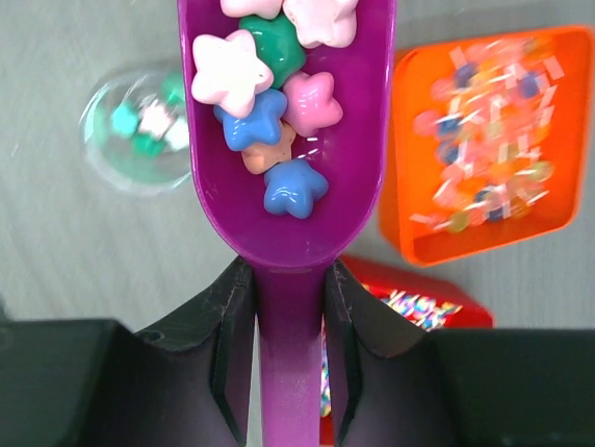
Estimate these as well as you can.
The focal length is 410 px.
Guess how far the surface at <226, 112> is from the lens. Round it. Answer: 12 centimeters
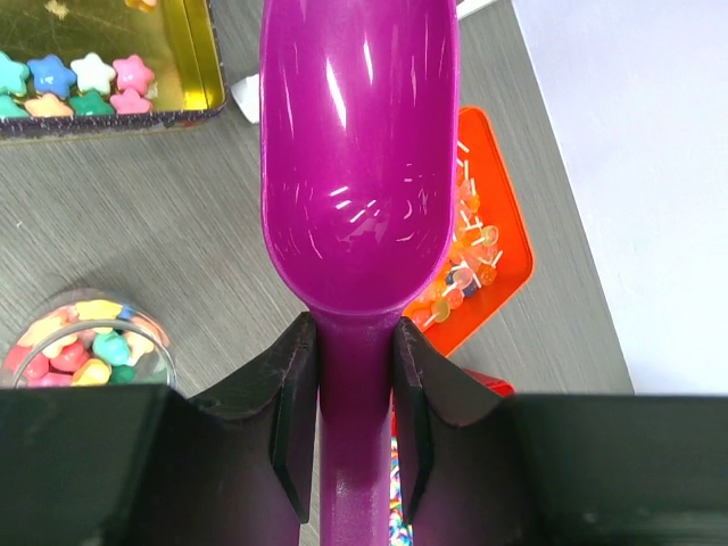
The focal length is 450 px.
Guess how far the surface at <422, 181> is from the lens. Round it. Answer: 14 centimeters
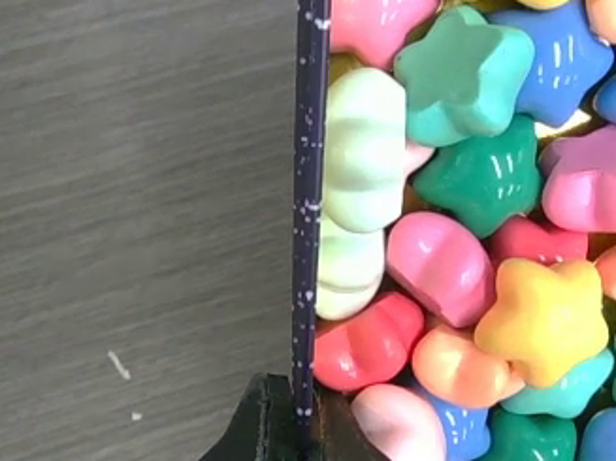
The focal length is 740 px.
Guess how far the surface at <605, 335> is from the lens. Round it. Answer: 16 centimeters
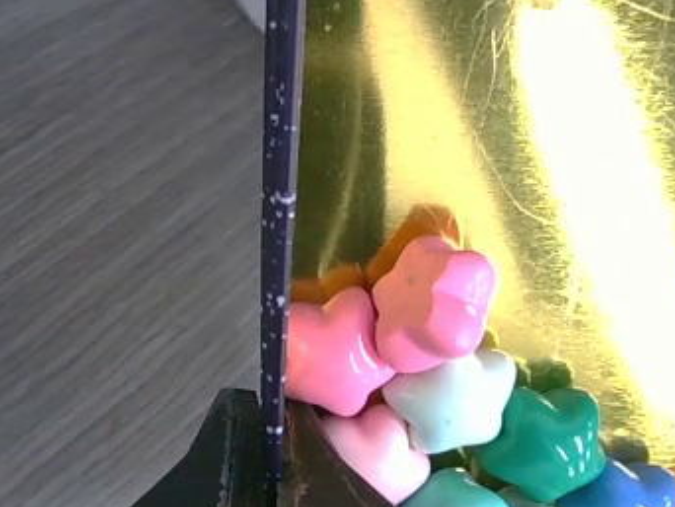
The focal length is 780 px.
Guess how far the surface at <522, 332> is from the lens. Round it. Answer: 16 centimeters
